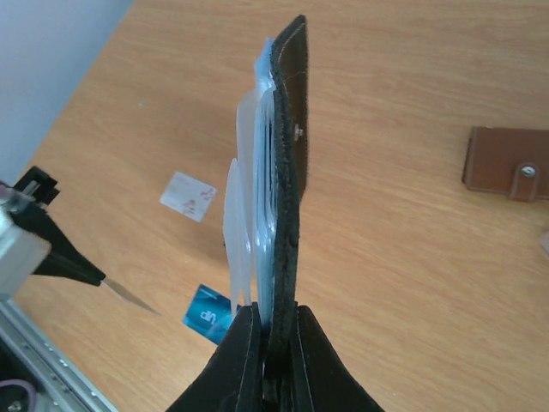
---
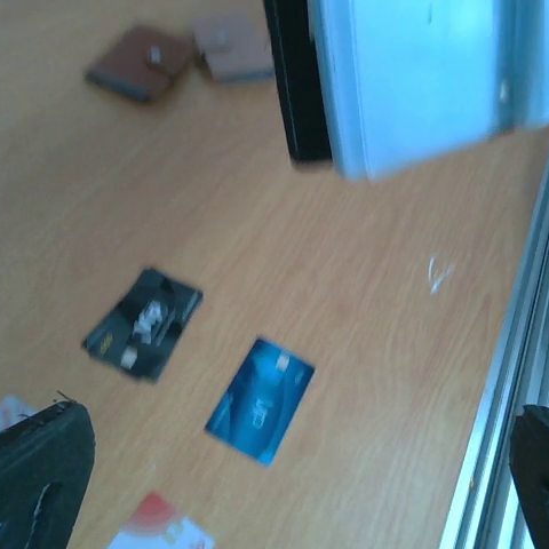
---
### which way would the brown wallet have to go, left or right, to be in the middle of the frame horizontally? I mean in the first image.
left

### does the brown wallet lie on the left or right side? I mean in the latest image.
left

